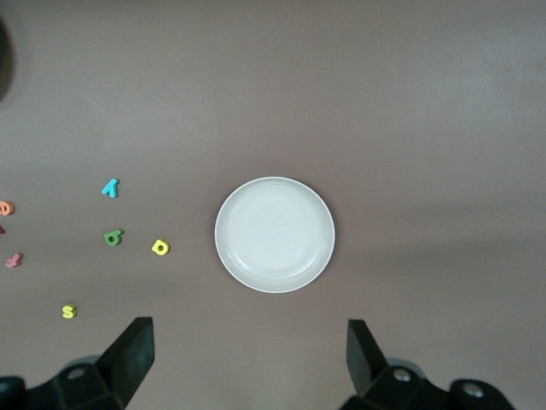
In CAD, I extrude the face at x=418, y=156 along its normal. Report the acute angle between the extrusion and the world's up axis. 0°
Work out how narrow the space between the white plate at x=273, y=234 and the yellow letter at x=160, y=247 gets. 0.089 m
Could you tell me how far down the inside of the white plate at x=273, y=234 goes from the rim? 0.017 m
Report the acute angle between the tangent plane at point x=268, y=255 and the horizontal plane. 2°
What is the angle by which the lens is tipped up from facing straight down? 10°
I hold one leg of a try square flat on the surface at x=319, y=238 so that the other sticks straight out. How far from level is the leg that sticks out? 70°
